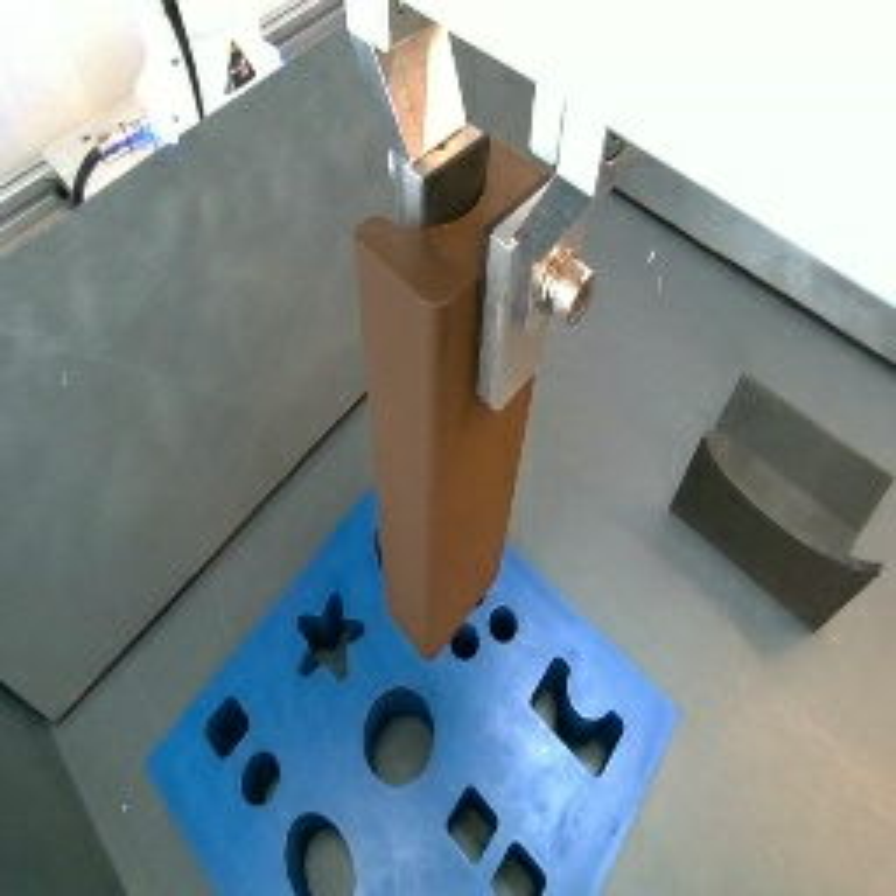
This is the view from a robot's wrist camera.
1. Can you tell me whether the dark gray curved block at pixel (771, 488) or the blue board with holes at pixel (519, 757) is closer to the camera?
The blue board with holes
